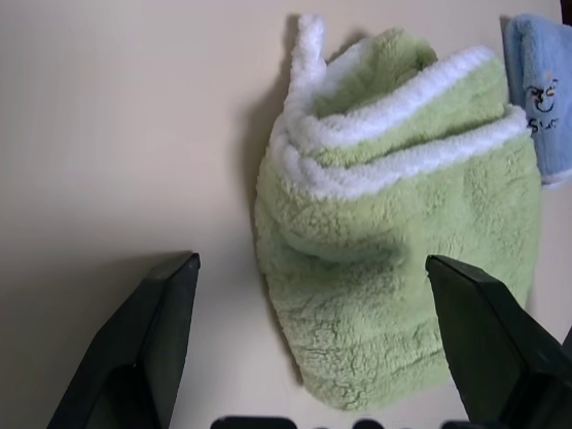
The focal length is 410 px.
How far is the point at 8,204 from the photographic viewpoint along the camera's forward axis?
0.298 ft

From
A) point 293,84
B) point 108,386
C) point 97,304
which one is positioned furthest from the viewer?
point 293,84

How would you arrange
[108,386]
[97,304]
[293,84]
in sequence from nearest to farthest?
1. [108,386]
2. [97,304]
3. [293,84]

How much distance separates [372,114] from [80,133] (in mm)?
88

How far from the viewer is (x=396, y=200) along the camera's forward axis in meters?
0.14

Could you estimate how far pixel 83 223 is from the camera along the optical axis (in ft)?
0.34

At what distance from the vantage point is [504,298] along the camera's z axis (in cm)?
9.2

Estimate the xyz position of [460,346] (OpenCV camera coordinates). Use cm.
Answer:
(4.3, 3.3, 10.1)

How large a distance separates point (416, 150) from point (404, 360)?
8.3cm

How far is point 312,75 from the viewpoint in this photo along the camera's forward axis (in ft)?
0.52

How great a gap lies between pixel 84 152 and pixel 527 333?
11.2 cm

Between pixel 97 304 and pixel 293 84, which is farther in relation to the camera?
pixel 293 84

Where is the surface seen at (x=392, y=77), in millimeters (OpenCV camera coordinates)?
(45, -57, 171)

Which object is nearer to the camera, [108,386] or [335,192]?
[108,386]

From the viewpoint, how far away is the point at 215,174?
13.6cm

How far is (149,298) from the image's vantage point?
8.8 centimetres

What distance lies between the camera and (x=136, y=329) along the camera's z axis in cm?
7.8

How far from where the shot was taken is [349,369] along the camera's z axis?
15.4cm

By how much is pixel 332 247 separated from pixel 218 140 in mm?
53

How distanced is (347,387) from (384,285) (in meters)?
0.04

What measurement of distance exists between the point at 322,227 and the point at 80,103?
79mm

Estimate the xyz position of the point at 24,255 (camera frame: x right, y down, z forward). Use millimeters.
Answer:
(-62, 10, 93)
